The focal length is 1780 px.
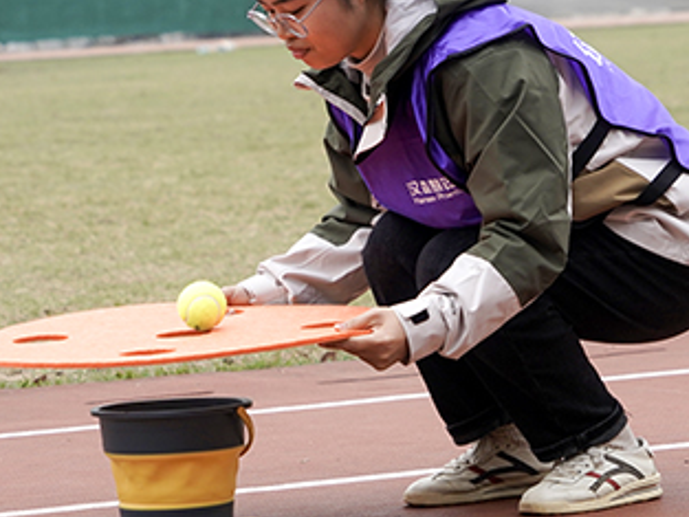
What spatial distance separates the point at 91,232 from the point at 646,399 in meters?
6.29

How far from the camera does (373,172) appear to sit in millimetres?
4638

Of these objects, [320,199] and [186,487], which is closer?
[186,487]

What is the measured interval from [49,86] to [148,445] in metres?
27.5

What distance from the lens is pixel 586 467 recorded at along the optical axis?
475 cm

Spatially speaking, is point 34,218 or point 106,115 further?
point 106,115

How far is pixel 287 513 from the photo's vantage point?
503cm

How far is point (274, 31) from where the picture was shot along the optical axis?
4.44 m

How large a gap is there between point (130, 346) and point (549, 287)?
1054 mm

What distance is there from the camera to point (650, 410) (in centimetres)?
626

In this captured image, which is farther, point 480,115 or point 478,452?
point 478,452

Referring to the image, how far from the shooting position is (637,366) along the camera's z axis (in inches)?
281

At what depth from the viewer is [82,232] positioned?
12.1m

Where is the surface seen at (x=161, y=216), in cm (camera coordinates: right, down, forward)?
(-130, -30, 1265)

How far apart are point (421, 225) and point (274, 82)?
81.3 ft

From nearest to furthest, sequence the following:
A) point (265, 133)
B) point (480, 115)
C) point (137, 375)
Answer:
1. point (480, 115)
2. point (137, 375)
3. point (265, 133)

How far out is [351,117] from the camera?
4.61 m

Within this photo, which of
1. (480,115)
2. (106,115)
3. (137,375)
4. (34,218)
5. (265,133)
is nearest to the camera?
(480,115)

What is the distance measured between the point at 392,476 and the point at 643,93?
151cm

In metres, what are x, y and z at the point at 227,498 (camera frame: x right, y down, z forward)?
(-0.30, 0.62, 4.63)

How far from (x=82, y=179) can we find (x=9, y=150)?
3.43 meters

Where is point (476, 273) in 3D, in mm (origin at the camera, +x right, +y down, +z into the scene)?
(306, 36, 4136)

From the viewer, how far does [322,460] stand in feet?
18.8
